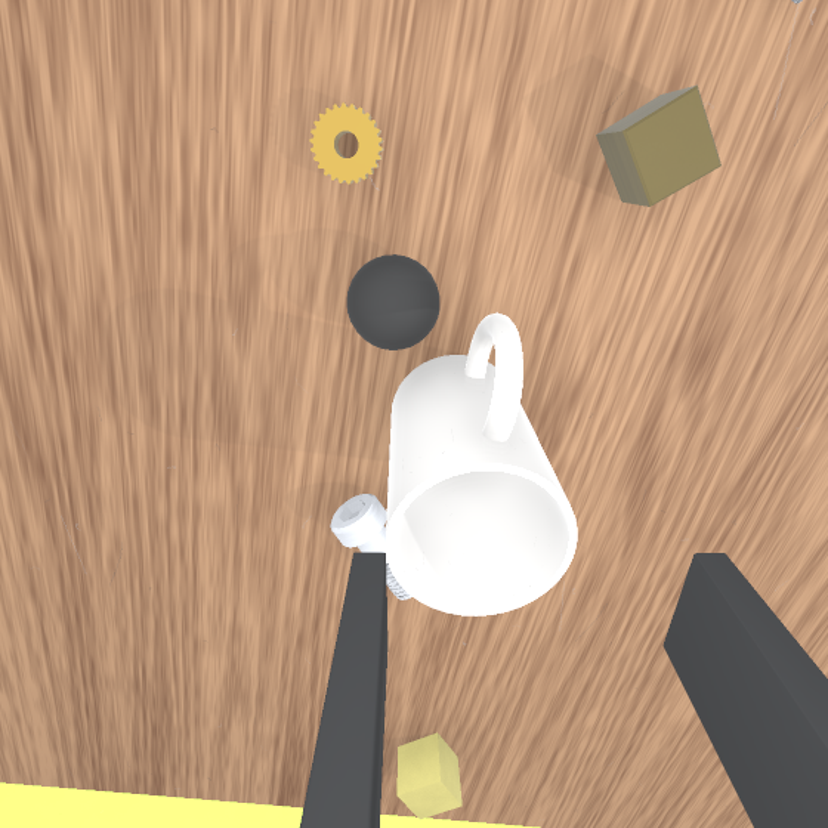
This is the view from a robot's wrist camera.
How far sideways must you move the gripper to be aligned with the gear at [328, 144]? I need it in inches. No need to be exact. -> left: 2
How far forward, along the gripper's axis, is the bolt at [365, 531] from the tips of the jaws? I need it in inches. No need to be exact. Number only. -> 6
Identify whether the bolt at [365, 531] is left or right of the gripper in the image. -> left
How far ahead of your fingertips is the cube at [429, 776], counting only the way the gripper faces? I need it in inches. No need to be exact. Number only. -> 6
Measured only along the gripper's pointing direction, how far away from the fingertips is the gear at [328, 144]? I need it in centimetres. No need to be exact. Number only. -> 18
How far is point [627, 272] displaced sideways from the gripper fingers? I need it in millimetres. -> right: 86
